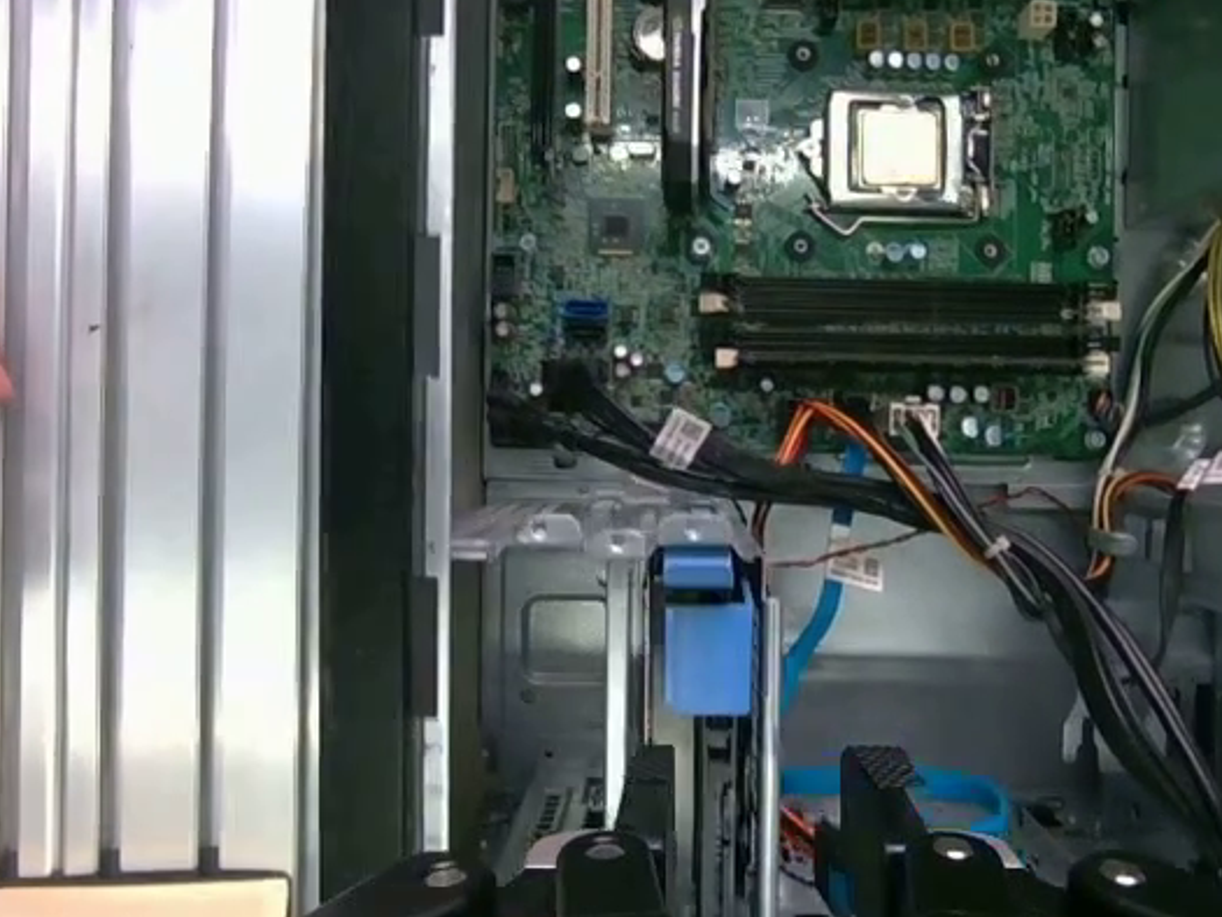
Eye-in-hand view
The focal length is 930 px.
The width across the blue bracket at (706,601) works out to 2 cm.
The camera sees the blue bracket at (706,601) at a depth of 22 cm.
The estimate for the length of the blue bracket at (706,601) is 4 cm.
